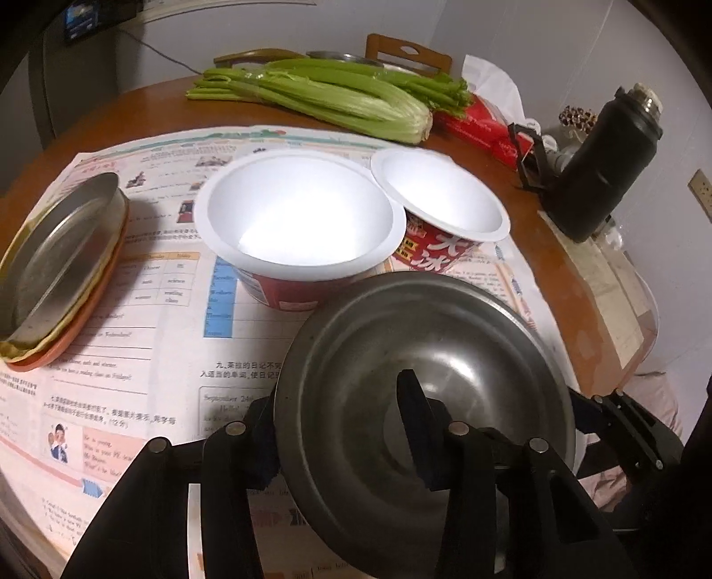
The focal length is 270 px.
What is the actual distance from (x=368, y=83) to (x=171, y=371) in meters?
0.36

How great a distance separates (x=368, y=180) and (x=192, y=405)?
0.16 meters

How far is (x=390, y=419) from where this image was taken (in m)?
0.13

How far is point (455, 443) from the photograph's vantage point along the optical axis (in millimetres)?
72

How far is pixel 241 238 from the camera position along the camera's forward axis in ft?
0.51

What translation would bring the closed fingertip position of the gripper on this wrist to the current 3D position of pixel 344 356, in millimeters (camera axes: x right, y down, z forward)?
(-3, -11, -7)

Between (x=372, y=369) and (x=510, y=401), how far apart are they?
84mm

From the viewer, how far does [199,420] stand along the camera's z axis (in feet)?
0.36

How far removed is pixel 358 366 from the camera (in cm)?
12.9

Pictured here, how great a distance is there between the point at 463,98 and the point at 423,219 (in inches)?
11.03

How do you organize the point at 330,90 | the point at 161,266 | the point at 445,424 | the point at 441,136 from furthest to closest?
the point at 441,136 > the point at 330,90 > the point at 161,266 > the point at 445,424

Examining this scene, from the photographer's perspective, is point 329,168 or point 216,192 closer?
point 216,192

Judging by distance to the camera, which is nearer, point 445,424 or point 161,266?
point 445,424

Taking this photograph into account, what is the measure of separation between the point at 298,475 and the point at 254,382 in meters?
0.07

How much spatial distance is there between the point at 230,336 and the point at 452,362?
124 millimetres

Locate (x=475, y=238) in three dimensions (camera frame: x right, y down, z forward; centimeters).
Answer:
(7.1, -3.8, 14.3)

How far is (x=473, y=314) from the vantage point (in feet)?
0.46

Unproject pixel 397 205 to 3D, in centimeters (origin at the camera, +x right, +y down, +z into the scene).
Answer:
(2.5, -5.4, 14.1)

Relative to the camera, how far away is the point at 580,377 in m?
0.18

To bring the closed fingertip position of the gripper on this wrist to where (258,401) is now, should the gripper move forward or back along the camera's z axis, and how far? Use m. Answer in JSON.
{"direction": "back", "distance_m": 0.038}

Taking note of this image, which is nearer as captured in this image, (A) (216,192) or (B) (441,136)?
(A) (216,192)

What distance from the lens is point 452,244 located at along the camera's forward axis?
0.16m

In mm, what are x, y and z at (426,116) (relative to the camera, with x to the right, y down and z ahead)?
(92, -229, 267)

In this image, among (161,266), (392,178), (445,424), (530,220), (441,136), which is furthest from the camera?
(441,136)

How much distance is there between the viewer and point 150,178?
186 mm

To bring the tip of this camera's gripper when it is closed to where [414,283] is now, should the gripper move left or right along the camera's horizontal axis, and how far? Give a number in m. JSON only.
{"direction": "right", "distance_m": 0.031}

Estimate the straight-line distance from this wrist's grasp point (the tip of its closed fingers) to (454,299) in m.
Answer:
0.07
